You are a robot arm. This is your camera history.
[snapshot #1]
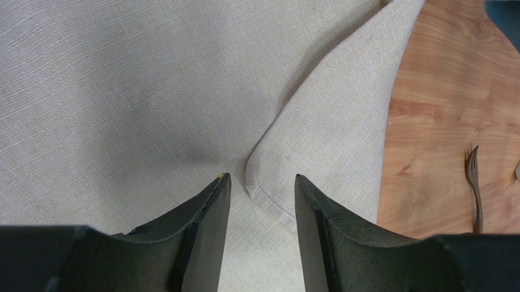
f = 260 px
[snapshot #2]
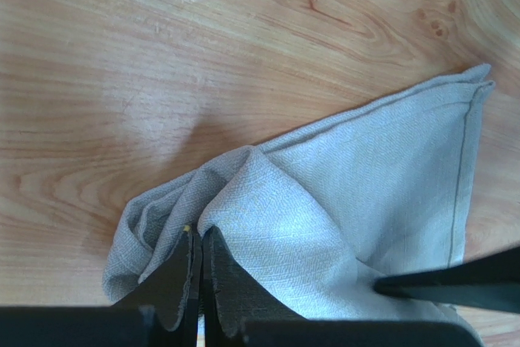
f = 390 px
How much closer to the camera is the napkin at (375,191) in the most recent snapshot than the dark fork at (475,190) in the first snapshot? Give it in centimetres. 15.9 cm.
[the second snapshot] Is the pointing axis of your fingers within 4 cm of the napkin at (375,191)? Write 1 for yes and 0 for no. 0
